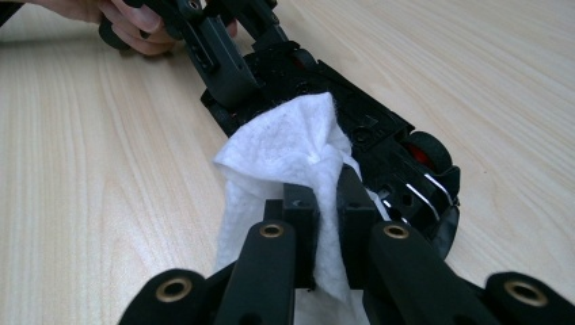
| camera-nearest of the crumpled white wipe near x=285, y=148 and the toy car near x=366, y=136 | crumpled white wipe |
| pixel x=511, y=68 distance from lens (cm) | 22.1 |
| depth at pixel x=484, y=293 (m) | 0.055 |
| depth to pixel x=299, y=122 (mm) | 89 |
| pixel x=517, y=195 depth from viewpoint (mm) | 152 |
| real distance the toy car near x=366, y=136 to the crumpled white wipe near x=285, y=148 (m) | 0.038 |
